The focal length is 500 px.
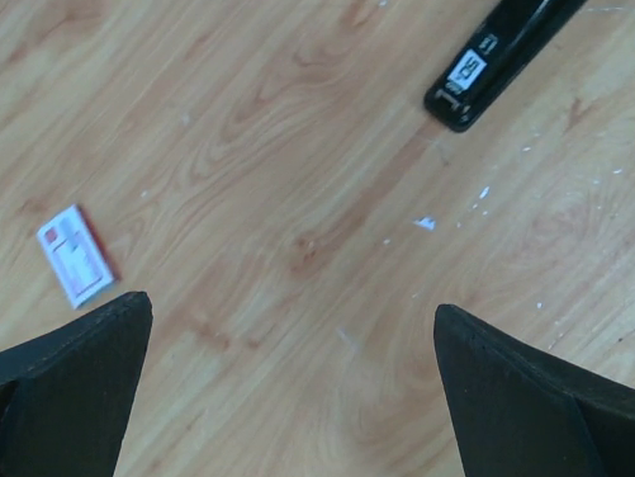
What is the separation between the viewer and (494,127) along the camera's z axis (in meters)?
0.33

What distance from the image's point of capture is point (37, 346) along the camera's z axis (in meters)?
0.10

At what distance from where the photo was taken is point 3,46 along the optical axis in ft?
1.33

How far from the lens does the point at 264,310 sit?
346 mm

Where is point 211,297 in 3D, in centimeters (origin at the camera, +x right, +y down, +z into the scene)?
(-7.7, 4.2, 35.3)

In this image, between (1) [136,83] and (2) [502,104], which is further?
(1) [136,83]

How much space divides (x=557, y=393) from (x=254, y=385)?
28.3 cm

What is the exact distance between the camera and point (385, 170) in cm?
34.1

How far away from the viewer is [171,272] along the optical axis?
36.1cm

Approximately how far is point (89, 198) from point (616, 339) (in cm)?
37.8

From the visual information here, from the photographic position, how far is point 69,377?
0.10 m

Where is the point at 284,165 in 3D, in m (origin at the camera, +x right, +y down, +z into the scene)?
(-0.024, -0.052, 0.353)

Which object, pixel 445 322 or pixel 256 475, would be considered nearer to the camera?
pixel 445 322

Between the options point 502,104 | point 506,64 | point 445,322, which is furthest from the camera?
point 502,104

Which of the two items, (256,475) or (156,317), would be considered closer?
(256,475)

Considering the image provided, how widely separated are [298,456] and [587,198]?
25.1cm

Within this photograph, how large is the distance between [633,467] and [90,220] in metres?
0.38

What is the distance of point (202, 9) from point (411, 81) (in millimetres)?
170

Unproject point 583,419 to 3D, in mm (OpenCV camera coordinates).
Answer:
(39, 27, 74)

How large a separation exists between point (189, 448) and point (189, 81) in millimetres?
270

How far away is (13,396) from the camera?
76 millimetres

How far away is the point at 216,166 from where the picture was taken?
0.36m

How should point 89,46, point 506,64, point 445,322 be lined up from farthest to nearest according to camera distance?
point 89,46 → point 506,64 → point 445,322
